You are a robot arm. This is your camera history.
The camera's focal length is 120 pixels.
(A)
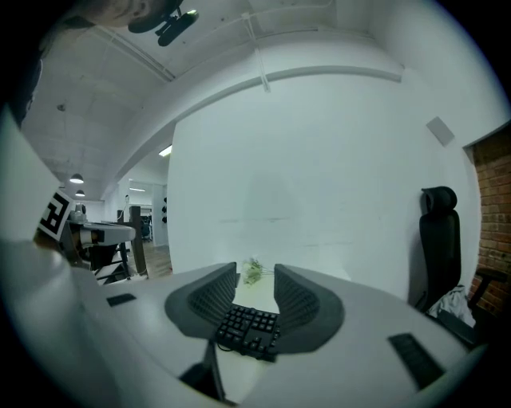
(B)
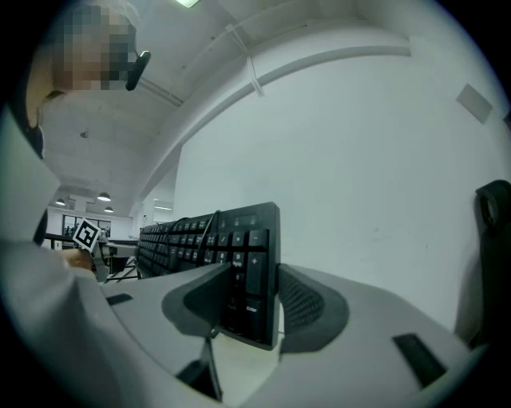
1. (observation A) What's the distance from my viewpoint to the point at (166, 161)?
The camera is separated from the point at (166, 161) by 3261 mm.
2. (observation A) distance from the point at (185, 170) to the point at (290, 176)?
Between the point at (185, 170) and the point at (290, 176), the distance is 852 mm.
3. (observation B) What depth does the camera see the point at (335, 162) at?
The point at (335, 162) is at a depth of 400 mm.
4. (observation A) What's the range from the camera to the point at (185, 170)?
The distance from the camera to the point at (185, 170) is 916 mm.
